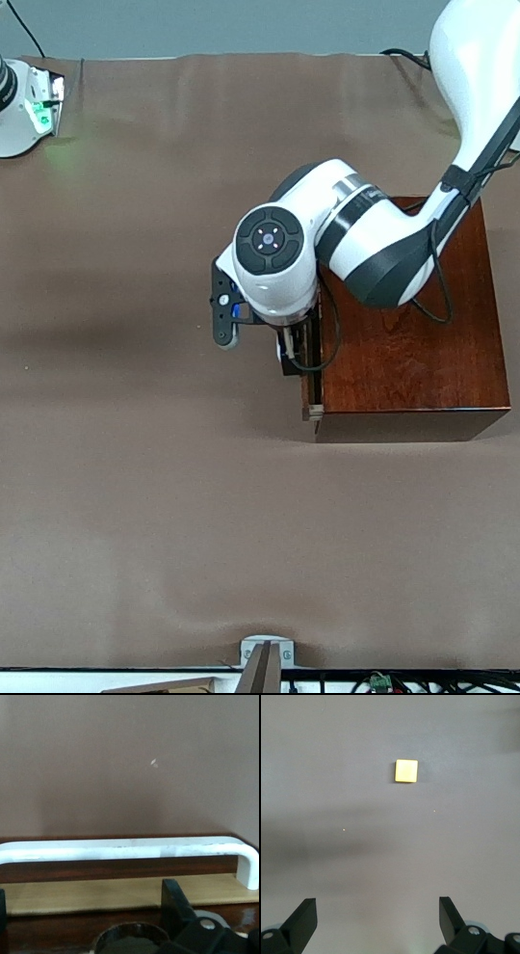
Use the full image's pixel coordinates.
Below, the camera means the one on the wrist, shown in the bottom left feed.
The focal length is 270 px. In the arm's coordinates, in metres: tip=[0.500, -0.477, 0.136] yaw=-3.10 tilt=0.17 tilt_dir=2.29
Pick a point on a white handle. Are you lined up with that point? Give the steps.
White handle: pixel (119, 851)
Spot straight below the gripper: (82, 893)
Gap right in the image ≈ 0.021 m
Gap up in the image ≈ 0.032 m
Image right, in the arm's axes = (cos(yaw), sin(yaw)) = (cos(-3.10), sin(-3.10)) = (-0.999, -0.042)
Image up, in the arm's axes = (-sin(yaw), cos(yaw)) = (0.042, -0.999)
Move = gap right × image right + gap up × image up = 0.021 × (-0.999, -0.042) + 0.032 × (0.042, -0.999) = (-0.020, -0.033) m
Target = tip + move = (0.500, -0.477) + (-0.020, -0.033) = (0.480, -0.510) m
Length of the move = √((-0.020)² + (-0.033)²) = 0.039 m
Lined up (within 0.02 m)? 0.039 ≥ 0.02, so no
